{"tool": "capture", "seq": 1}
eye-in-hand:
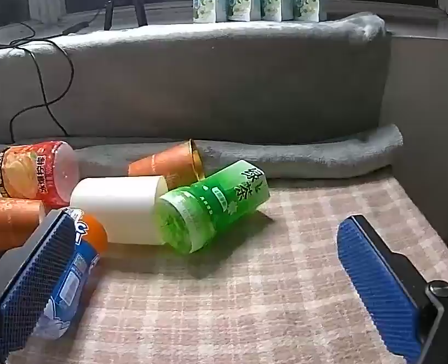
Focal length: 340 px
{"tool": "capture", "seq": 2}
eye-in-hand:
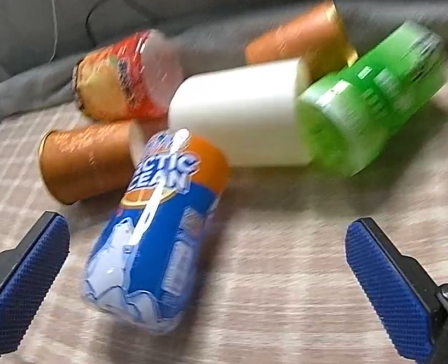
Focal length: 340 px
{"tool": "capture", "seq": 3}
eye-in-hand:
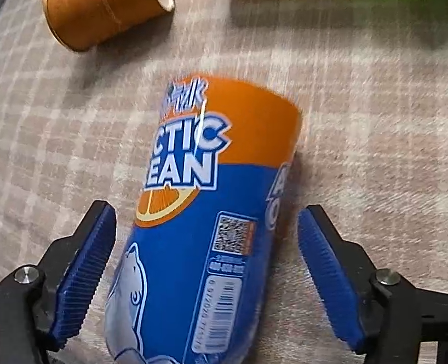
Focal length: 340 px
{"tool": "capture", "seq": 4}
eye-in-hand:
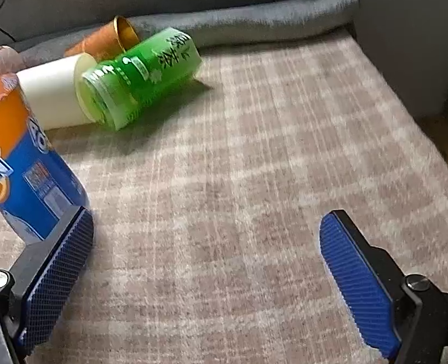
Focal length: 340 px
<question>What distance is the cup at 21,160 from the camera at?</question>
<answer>Roughly 17.8 centimeters.</answer>
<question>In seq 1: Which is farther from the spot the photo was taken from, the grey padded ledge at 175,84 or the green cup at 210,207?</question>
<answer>the grey padded ledge</answer>
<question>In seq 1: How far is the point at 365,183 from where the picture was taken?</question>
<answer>The camera is 43.1 centimeters from the point at 365,183.</answer>
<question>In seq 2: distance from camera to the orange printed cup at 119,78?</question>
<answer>That's 28.6 centimeters.</answer>
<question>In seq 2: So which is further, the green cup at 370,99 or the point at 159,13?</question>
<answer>the point at 159,13</answer>
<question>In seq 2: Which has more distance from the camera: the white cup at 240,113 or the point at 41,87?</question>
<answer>The point at 41,87 is farther.</answer>
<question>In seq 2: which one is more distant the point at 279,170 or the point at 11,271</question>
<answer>The point at 279,170, I'd say.</answer>
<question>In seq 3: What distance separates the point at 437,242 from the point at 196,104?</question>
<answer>The distance is about 12.4 centimeters.</answer>
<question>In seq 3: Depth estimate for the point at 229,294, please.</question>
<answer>I'd say 11.8 centimeters.</answer>
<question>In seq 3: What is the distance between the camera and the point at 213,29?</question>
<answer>Around 20.9 centimeters.</answer>
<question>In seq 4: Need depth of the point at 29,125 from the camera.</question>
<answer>18.2 centimeters or so.</answer>
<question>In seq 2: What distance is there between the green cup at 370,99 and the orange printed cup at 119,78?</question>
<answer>That's roughly 21.5 centimeters.</answer>
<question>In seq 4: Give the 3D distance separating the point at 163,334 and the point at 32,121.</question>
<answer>Roughly 15.6 centimeters.</answer>
